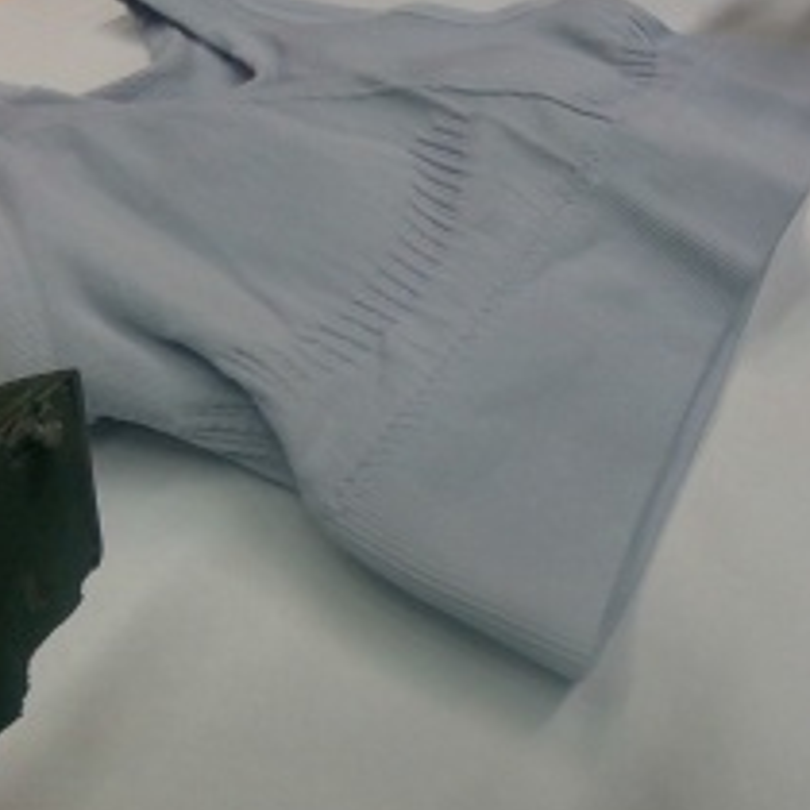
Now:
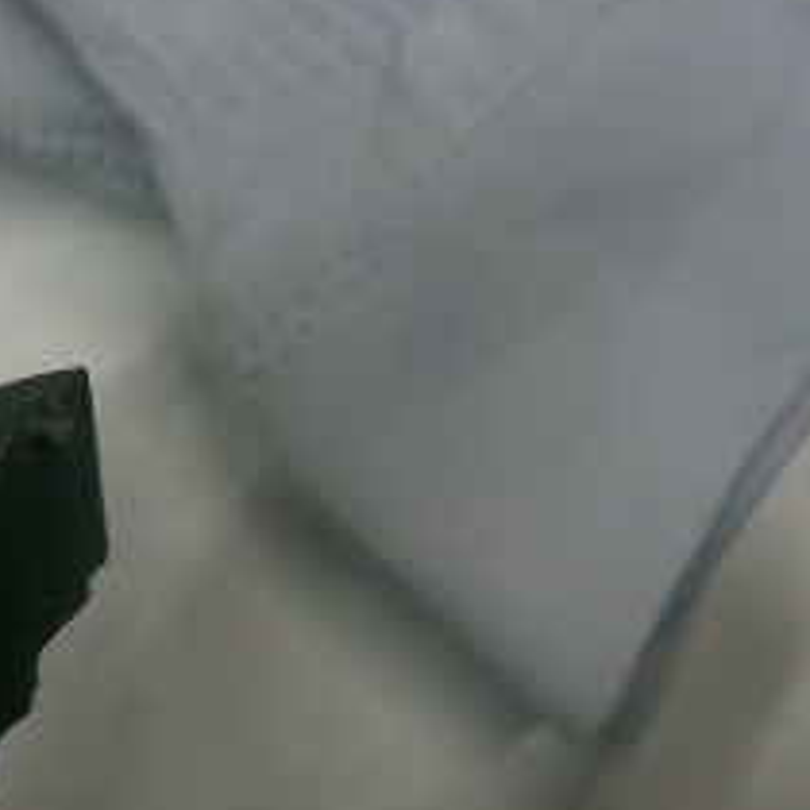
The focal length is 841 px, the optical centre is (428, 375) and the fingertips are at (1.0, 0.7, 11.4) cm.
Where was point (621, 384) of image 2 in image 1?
[551, 494]
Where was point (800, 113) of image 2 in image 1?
[607, 343]
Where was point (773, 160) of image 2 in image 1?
[600, 366]
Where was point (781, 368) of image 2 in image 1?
[640, 474]
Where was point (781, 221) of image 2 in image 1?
[614, 397]
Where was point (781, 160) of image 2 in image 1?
[604, 366]
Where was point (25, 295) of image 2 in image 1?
[162, 526]
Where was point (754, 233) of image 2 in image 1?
[601, 405]
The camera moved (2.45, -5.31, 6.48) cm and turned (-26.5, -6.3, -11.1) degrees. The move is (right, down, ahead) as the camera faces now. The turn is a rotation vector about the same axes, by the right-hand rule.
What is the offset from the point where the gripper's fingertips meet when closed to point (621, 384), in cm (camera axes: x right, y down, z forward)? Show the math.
In image 1: (551, 494)
Lens distortion: small
Without the rotation = (551, 494) rotated by (26.5, 6.3, 11.1) degrees = (668, 128)
Shift in y = 128 - 384 = -256 px
Pixels from centre = 128 - 375 = -247 px
Depth = (focal length · move down - pixels from centre · move ahead) / shift = (841 · (-5.31) - (-247) · 6.48) / (-256) = (-4465.71 - (-1600.56)) / (-256) = -2865.15 / (-256) = 11.2 cm
Right of the camera = (x - centre x) · depth / focal length = (621 - 428) · 11.2 / 841 = 2.6 cm
Down from the camera = (y - centre y) · depth / focal length = (384 - 375) · 11.2 / 841 = 0.1 cm
Offset = (right, down, depth) - fingertips = (2.6, 0.1, 11.2) - (1.0, 0.7, 11.4) = (1.6, -0.6, -0.2) cm
Would closing now pinch that exact spot? yes
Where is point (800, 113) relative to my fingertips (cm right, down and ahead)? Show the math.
In image 1: (607, 343)
Lens distortion: small
Without the rotation = (607, 343) rotated by (26.5, 6.3, 11.1) degrees = (783, -37)
Shift in y = -37 - 113 = -150 px
Pixels from centre = -37 - 375 = -412 px
Depth = (focal length · move down - pixels from centre · move ahead) / shift = (841 · (-5.31) - (-412) · 6.48) / (-150) = (-4465.71 - (-2669.76)) / (-150) = -1795.95 / (-150) = 12.0 cm
Right of the camera = (x - centre x) · depth / focal length = (800 - 428) · 12.0 / 841 = 5.3 cm
Down from the camera = (y - centre y) · depth / focal length = (113 - 375) · 12.0 / 841 = -3.7 cm
Offset = (right, down, depth) - fingertips = (5.3, -3.7, 12.0) - (1.0, 0.7, 11.4) = (4.3, -4.4, 0.6) cm
Would closing now pinch that exact spot? no
